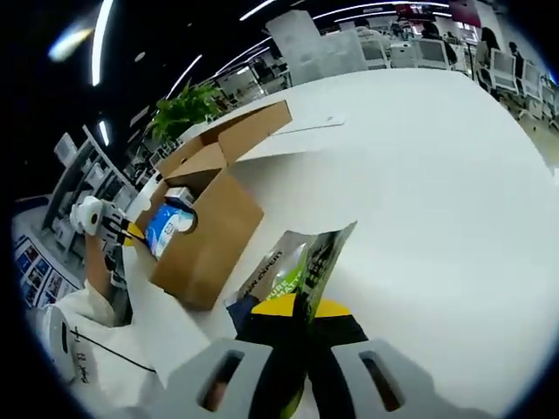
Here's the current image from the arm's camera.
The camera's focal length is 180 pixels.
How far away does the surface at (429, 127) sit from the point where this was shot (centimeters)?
roughly 25.0 centimetres
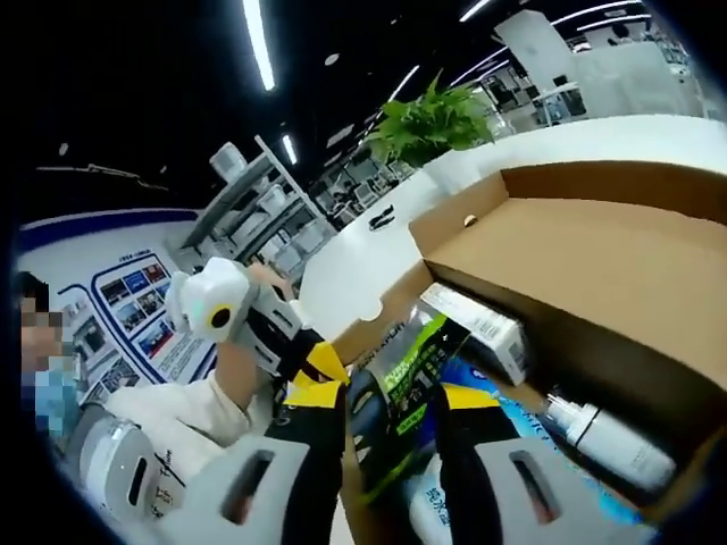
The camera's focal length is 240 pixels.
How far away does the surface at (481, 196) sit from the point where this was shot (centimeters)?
roughly 26.2 centimetres
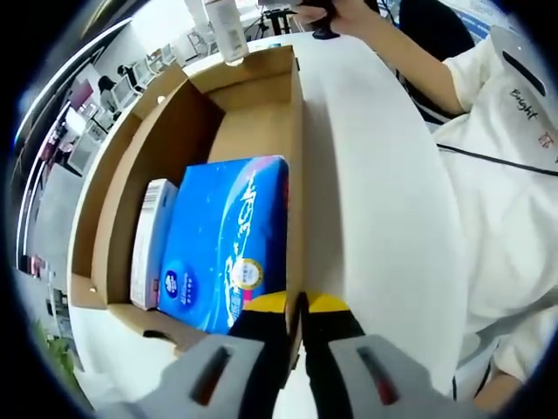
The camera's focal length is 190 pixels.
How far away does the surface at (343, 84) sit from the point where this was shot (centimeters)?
roughly 24.6 centimetres
